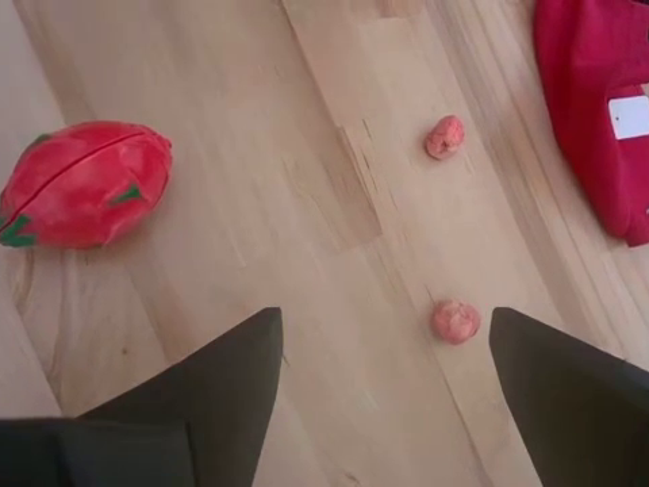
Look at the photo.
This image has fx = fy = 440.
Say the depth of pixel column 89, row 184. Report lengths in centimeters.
17.3 centimeters

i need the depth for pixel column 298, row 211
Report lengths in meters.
0.253 meters

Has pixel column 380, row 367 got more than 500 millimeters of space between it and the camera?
no

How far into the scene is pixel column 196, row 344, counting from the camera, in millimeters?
220 millimeters

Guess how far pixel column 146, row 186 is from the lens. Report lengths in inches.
7.4 inches

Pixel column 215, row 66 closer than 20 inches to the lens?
yes

